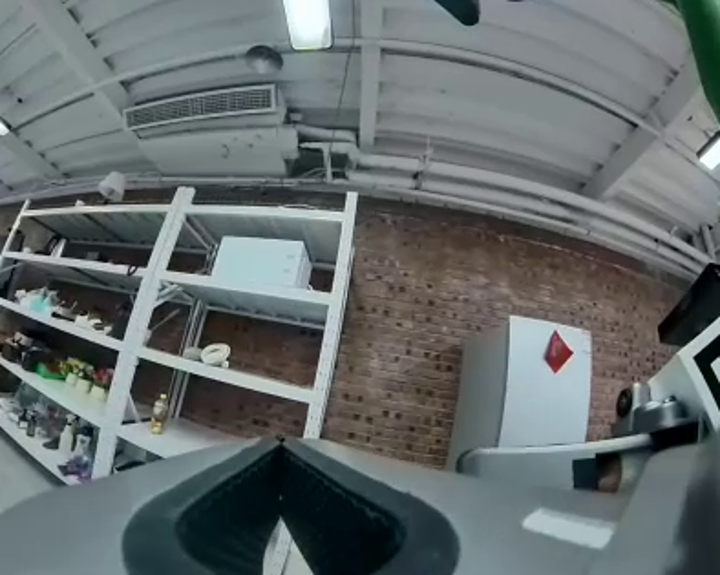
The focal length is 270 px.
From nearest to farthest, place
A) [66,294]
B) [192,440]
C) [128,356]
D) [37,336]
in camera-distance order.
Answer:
[128,356], [192,440], [37,336], [66,294]

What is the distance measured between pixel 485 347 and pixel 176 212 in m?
1.885

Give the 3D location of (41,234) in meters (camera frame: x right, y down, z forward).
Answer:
(-3.044, -0.606, 1.521)

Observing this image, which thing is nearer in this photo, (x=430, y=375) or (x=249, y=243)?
(x=249, y=243)

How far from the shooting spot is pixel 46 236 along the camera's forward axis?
1582 mm

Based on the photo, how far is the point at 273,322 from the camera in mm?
1792

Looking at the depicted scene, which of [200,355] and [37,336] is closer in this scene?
[200,355]

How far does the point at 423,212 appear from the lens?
2235mm

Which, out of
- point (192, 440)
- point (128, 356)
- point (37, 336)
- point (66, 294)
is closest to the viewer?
point (128, 356)

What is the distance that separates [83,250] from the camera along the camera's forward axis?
179.5 centimetres

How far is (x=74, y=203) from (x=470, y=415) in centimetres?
440.0

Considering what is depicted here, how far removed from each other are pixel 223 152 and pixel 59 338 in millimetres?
2207

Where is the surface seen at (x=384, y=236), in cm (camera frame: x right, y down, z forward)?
(19.1, -38.4, 212.3)

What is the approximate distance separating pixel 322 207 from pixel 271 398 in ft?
4.931

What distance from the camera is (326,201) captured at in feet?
7.192

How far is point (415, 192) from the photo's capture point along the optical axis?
2021mm

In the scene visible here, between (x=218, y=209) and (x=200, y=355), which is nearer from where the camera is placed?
(x=200, y=355)

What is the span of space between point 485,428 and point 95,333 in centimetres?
209.4

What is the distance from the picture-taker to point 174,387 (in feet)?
4.842

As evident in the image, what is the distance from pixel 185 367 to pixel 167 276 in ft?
1.657

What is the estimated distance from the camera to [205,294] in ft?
4.596

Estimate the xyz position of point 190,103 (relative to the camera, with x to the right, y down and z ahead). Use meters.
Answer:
(-1.063, -1.314, 1.454)

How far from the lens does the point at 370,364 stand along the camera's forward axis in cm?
179.9
